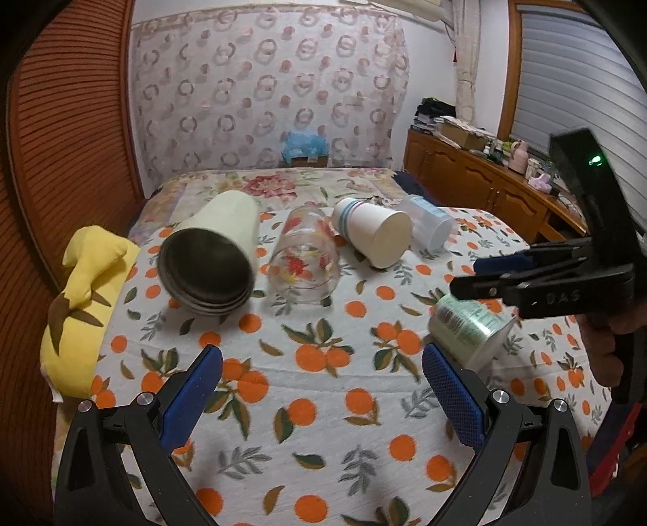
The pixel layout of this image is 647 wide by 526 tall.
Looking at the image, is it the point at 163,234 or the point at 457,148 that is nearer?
the point at 163,234

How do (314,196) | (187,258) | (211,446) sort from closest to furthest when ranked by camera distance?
(211,446), (187,258), (314,196)

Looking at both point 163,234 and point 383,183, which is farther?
point 383,183

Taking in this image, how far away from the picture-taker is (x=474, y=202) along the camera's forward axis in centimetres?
141.8

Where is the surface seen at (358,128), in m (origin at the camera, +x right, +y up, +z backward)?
(0.308, 1.273, -1.883)

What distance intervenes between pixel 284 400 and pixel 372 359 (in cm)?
7.9

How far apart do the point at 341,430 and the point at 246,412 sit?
0.069 m

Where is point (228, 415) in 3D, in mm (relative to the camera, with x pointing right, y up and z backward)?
(-69, -101, -150)

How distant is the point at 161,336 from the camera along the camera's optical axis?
192 mm

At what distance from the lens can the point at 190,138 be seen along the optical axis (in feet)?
5.266

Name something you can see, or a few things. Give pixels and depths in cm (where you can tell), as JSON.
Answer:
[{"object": "cream tumbler", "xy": [214, 266], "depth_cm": 24.6}, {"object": "white paper cup", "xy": [374, 238], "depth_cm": 25.1}, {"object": "wooden cabinet", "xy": [485, 190], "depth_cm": 130.5}, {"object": "yellow cloth", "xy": [85, 299]}, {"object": "clear plastic cup", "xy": [428, 227]}, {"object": "floral glass", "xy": [305, 262]}]

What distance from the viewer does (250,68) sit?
1.370 m

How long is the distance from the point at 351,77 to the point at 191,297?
217.0 cm

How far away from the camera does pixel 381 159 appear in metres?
2.080

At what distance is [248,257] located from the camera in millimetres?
188

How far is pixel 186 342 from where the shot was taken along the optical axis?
192 millimetres

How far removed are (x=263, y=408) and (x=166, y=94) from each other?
2.236 meters

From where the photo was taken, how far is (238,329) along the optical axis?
0.688 feet
